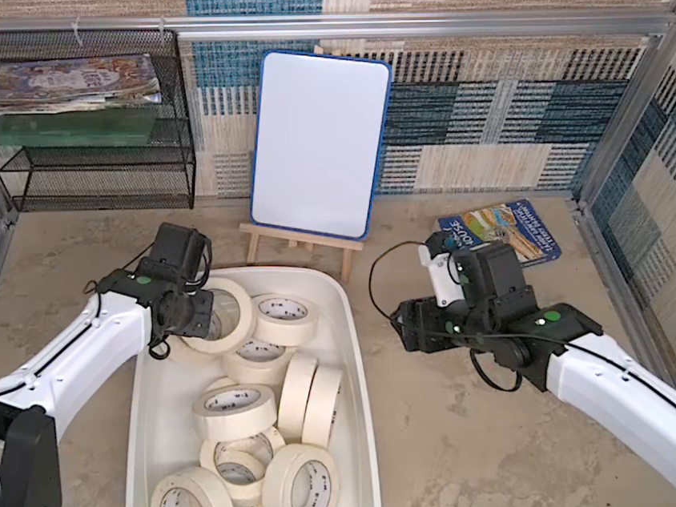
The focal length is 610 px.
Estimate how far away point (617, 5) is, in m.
0.973
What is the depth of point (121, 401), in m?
0.858
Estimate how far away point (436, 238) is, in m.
0.774
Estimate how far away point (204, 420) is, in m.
0.812
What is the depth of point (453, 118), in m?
1.148
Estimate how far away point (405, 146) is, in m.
1.193
